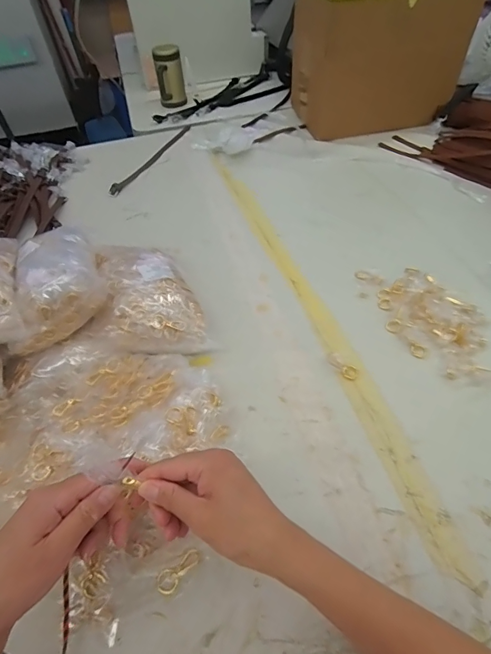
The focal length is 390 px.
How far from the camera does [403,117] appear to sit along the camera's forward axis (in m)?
1.054

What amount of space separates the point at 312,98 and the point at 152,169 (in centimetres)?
47.5

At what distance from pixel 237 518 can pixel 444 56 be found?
1167 mm

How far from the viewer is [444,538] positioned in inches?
16.26

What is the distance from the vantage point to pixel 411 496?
1.462ft

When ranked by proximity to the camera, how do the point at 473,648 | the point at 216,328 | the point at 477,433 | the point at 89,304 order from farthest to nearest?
1. the point at 216,328
2. the point at 89,304
3. the point at 477,433
4. the point at 473,648

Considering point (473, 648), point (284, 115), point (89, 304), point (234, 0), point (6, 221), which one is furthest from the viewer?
point (234, 0)

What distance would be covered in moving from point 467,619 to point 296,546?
0.198 m

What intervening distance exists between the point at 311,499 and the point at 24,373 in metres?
0.417

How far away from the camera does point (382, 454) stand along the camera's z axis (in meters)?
0.482

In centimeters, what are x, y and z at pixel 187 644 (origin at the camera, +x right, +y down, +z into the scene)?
(-5.5, 30.0, 36.8)

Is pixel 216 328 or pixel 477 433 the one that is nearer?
pixel 477 433

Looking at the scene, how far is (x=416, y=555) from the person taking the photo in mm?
400

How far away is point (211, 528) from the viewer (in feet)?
1.036

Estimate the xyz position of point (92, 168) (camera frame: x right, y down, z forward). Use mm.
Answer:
(-404, -421, 1032)

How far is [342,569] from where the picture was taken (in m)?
0.311

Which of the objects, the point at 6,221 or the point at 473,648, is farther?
the point at 6,221

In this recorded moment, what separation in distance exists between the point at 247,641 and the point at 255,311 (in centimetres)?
43.3

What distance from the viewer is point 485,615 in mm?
366

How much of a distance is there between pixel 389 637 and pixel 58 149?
1242mm

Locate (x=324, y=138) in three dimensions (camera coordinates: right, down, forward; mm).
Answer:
(216, -517, 1069)

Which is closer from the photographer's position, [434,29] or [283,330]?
[283,330]

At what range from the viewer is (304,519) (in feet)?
1.418
